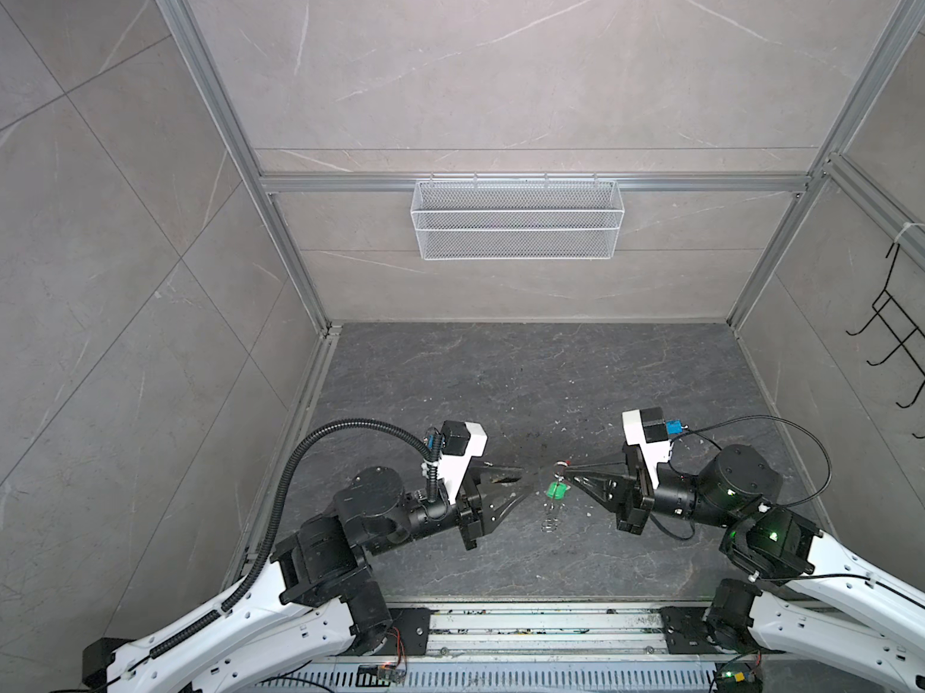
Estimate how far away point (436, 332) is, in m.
1.21
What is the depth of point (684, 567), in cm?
82.1
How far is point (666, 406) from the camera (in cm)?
105.6
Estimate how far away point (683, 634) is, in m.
0.74
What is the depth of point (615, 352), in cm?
116.4
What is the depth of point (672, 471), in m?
0.54
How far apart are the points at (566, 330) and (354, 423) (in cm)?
85.9
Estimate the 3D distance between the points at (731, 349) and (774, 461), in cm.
33.5
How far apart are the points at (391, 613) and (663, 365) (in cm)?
84.1
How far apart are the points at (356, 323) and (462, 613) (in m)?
0.80
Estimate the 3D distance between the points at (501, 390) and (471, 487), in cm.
57.7
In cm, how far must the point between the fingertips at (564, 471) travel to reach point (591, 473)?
3.5
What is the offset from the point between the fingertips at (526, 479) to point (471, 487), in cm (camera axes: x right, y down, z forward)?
-6.8, -0.6, -5.6
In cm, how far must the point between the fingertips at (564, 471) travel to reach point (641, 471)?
9.5
